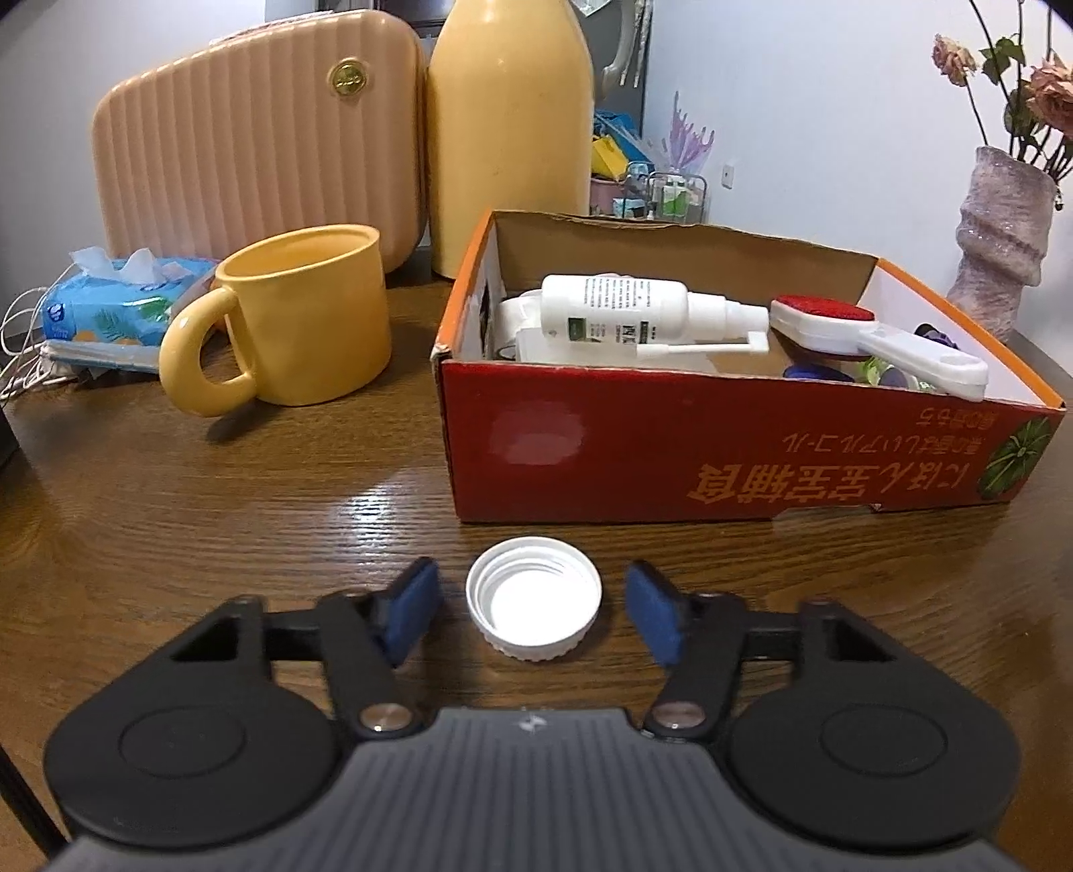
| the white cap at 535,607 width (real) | 4.0cm. |
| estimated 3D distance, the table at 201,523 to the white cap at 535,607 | 14.8cm. |
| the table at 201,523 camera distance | 17.9cm. |
